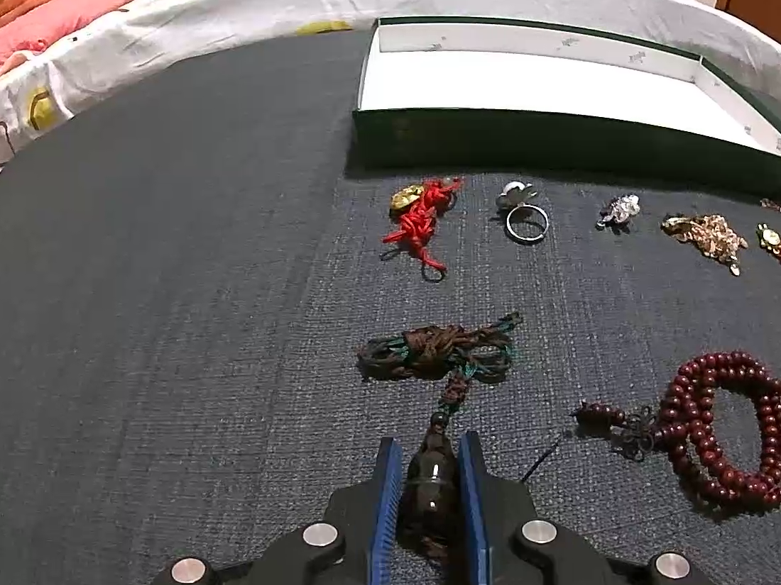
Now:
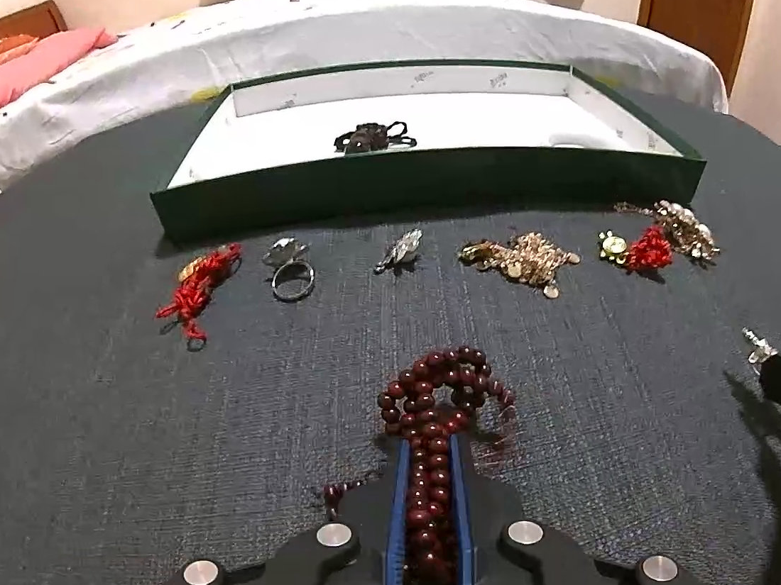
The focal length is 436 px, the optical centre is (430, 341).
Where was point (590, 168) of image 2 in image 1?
[751, 165]
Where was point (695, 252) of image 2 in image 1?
out of view
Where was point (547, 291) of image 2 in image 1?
[733, 269]
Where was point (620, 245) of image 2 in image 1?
[775, 238]
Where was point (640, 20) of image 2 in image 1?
[720, 6]
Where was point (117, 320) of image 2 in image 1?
[313, 241]
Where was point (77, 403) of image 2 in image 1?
[276, 329]
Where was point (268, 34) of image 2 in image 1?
out of view
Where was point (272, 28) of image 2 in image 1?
out of view
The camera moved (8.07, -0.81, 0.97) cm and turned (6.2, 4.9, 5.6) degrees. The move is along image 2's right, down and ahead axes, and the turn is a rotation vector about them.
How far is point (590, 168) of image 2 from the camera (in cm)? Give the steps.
In image 1: (751, 165)
Lens distortion: too large to triangulate
Estimated depth ≈ 21.5 cm
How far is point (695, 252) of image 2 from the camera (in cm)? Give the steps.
In image 1: out of view, so can't triangulate
Estimated depth ≈ 20.1 cm
